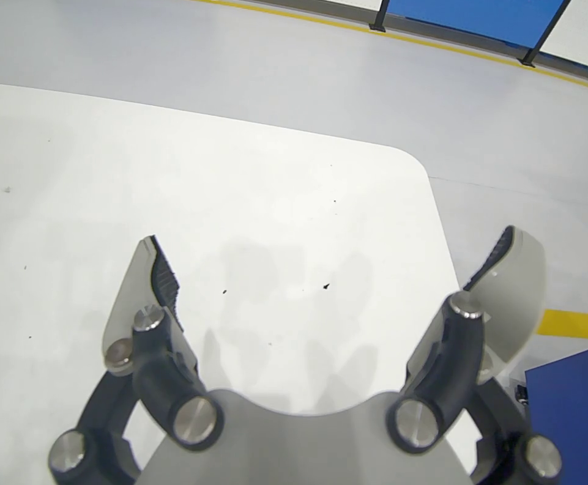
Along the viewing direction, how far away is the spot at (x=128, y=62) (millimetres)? 1635mm
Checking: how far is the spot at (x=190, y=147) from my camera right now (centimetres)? 36.9cm
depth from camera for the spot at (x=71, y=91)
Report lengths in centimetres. 143.8cm
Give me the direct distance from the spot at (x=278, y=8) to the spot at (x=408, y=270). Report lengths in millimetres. 2868mm
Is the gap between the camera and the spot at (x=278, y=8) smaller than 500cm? Yes
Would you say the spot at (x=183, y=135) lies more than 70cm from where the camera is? No
